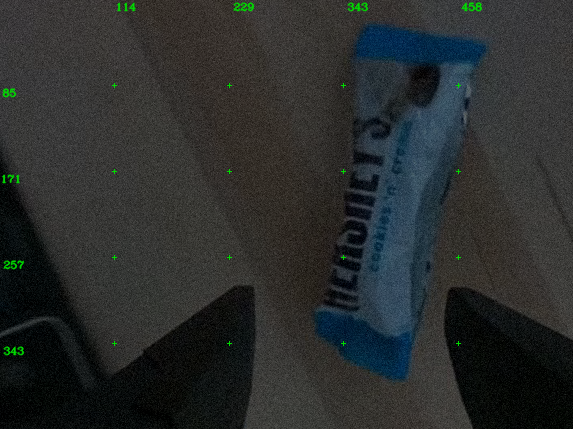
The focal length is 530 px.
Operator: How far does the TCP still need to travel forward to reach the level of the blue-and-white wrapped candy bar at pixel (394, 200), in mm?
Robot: 26
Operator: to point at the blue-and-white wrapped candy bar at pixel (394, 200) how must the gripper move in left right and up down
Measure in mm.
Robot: right: 9, then up: 17
